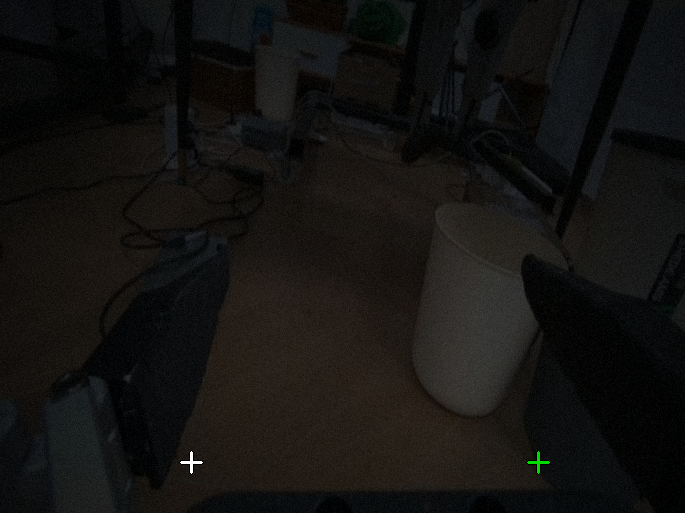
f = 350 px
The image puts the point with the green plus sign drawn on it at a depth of 59 cm.
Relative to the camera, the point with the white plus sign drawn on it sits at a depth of 49 cm.
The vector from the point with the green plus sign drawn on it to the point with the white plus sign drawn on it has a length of 56 cm.
